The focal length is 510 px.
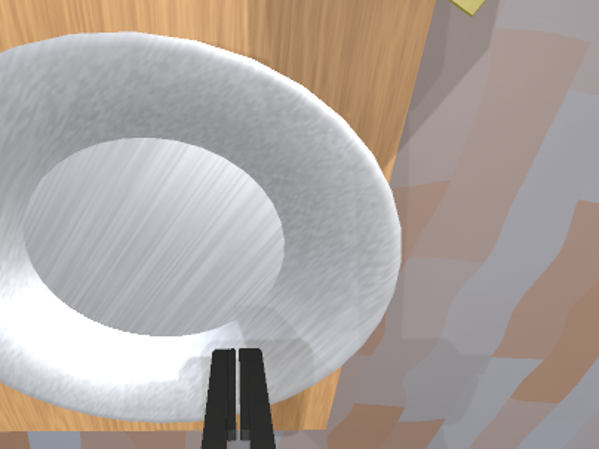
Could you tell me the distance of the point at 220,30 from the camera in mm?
123

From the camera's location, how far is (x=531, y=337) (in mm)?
211

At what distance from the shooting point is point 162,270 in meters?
0.16

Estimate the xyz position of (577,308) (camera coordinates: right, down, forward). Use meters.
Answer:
(0.103, 0.032, 0.204)

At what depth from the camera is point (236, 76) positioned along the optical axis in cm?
11.2

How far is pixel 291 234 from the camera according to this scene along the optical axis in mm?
157

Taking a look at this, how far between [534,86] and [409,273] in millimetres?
70

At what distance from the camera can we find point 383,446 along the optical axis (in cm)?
25.4

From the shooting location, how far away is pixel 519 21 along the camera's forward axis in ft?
0.44

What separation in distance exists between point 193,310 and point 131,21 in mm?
96

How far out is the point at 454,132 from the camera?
15.0 cm

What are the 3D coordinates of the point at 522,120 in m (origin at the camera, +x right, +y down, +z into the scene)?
(0.061, -0.029, 0.151)
